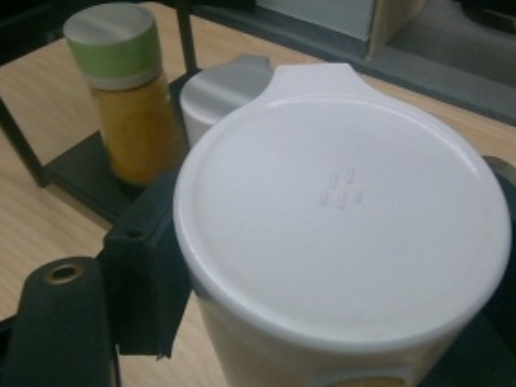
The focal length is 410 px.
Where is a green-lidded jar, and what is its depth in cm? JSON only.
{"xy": [112, 36], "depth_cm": 25.3}
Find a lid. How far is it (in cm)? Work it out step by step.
Position in the image: (341, 211)
Edge pixels: (203, 137), (483, 304)
Size in pixels = sqrt((483 - 203)^2 + (304 - 137)^2) = 326 px
True size ≈ 6.0 cm
Distance from the camera = focal length * true size / size in pixels = 410 * 6.0 / 326 = 7.5 cm
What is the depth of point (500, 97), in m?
1.590
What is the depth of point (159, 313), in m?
0.072
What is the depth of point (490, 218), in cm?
7.3
